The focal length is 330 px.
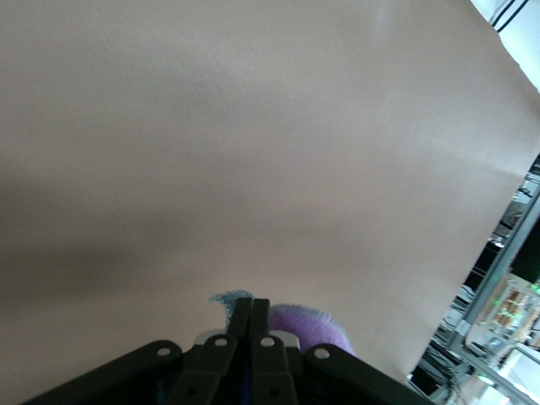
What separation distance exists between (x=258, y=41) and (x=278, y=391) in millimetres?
345

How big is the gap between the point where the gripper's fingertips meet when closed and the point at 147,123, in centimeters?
23.5

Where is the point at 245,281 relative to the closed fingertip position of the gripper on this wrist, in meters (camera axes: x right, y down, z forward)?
(-0.031, 0.052, 0.330)

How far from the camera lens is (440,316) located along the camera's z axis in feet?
4.184

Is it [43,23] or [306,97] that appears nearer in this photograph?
[43,23]

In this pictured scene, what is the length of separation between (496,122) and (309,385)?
3.058ft

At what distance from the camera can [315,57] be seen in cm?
40.2

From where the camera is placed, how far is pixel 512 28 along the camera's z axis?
659 millimetres

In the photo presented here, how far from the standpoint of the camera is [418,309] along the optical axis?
1.069 m

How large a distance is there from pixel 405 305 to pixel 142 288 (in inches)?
32.55

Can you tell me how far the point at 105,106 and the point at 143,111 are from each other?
0.032 metres

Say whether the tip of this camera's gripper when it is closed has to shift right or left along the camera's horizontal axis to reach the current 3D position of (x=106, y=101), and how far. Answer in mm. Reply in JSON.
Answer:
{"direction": "left", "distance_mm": 136}

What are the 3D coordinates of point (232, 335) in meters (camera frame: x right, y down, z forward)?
(-0.015, 0.050, 0.126)

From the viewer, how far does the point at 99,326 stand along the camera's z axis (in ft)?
1.237

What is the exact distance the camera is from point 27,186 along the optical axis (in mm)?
278

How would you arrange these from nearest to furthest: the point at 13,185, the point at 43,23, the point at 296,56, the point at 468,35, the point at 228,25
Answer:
the point at 43,23 → the point at 13,185 → the point at 228,25 → the point at 296,56 → the point at 468,35

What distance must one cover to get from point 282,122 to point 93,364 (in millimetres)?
378

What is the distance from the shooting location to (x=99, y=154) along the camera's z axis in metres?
0.301

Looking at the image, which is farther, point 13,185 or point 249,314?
point 13,185

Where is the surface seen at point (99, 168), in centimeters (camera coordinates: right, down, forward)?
(-16.4, -3.6, 30.7)

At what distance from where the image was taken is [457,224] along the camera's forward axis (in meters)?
0.947

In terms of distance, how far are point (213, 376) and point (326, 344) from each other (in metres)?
0.043

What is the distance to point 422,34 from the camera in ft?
1.643

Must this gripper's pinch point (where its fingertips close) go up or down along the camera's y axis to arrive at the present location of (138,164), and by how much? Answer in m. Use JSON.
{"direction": "up", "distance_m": 0.104}

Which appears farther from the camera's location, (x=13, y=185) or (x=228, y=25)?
(x=228, y=25)

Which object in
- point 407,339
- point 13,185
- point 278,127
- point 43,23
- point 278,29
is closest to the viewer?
point 43,23

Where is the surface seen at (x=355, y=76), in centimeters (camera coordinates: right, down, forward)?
(11.6, -18.1, 45.4)
